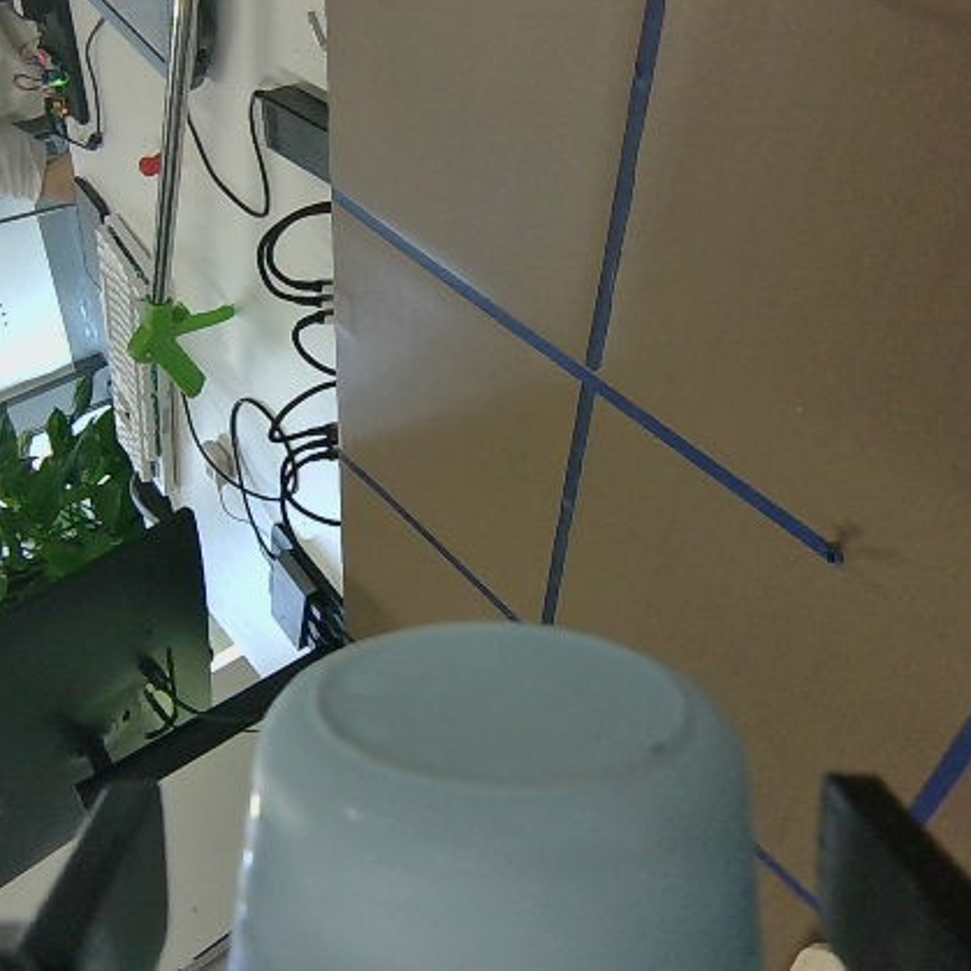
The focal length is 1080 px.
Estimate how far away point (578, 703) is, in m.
0.129
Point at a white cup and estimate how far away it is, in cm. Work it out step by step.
Location: (485, 796)
Edge pixels: (253, 797), (747, 797)
Apparent span = 747 - 253 = 494 px
Real span ~ 5.8 cm
Distance = focal length * real span / apparent span = 1080 * 5.8 / 494 = 12.7 cm
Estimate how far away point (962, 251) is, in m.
0.380
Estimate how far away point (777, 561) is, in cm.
52.1
